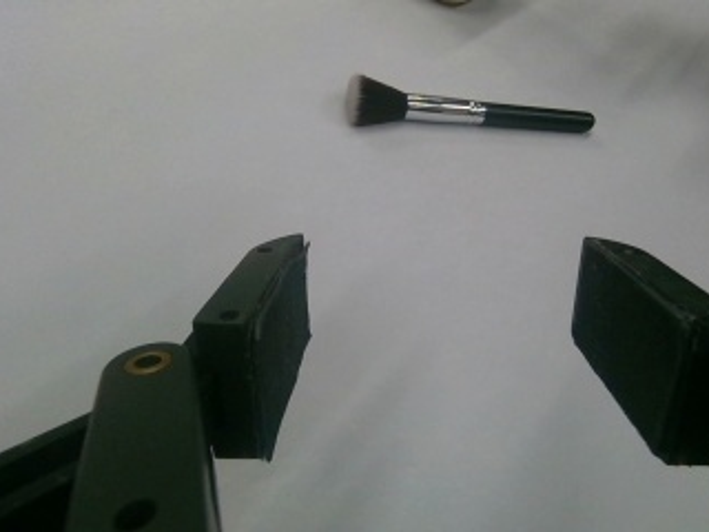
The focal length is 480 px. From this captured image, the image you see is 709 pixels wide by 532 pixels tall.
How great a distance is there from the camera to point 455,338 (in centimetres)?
19.2

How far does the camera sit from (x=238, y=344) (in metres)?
0.07

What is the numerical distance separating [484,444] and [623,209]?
0.524 feet

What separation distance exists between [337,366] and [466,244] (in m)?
0.09

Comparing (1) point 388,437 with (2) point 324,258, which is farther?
(2) point 324,258

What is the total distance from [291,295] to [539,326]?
0.462ft

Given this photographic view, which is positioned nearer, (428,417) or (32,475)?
(32,475)

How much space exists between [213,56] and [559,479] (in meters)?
0.27

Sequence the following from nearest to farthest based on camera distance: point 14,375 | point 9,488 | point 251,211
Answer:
point 9,488 → point 14,375 → point 251,211

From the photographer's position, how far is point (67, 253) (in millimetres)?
191

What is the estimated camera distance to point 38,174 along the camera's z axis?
0.21 meters

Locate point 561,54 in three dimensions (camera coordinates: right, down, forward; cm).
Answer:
(15.0, -15.2, 33.4)

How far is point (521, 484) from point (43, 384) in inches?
6.40

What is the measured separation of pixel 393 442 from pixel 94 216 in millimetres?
148

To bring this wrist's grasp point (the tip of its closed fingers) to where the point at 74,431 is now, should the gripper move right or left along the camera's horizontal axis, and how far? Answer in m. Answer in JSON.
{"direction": "left", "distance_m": 0.058}

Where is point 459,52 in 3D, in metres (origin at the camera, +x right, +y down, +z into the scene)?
(0.071, -0.142, 0.314)

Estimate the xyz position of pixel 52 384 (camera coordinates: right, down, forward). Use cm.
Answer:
(-9.7, 3.8, 16.3)

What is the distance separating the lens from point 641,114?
1.003ft

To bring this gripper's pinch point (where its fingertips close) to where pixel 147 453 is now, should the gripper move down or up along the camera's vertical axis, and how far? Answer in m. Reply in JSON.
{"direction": "down", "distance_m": 0.020}

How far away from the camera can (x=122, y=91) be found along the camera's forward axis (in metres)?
0.25

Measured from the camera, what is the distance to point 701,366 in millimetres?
66

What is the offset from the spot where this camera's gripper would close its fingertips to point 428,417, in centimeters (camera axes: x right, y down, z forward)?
(0.8, 5.3, 6.2)

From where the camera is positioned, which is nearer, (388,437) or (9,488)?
(9,488)

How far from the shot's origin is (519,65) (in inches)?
12.46

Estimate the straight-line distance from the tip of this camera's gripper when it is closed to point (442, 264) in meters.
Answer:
0.10

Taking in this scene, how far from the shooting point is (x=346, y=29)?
1.011ft

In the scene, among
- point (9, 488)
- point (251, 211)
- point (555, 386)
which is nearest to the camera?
point (9, 488)
